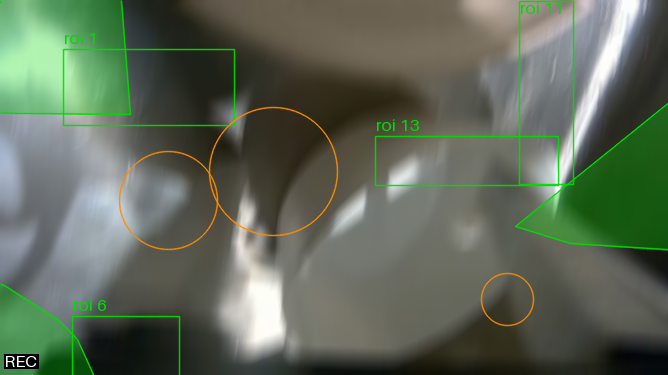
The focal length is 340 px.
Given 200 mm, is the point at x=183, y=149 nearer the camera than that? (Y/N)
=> Y
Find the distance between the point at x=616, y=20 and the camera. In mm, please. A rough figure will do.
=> about 145 mm
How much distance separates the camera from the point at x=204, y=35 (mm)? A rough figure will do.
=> about 99 mm
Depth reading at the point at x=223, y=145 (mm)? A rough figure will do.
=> about 119 mm
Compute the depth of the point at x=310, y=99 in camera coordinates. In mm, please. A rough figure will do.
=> about 123 mm
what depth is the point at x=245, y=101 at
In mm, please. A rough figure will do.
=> about 114 mm
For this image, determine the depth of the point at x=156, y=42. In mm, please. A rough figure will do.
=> about 96 mm
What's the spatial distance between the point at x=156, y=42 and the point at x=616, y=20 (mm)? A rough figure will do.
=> about 183 mm
